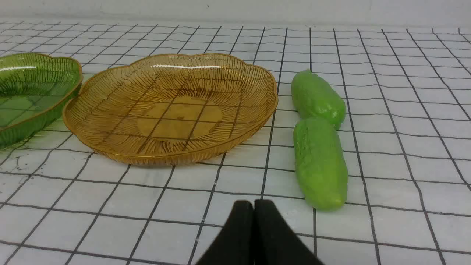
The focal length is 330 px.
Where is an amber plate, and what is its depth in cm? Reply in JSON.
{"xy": [164, 110], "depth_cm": 44.7}
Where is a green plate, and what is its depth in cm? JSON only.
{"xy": [41, 77], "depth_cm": 50.0}
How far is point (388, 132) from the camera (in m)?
0.396
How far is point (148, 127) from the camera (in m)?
0.416
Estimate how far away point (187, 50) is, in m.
0.618
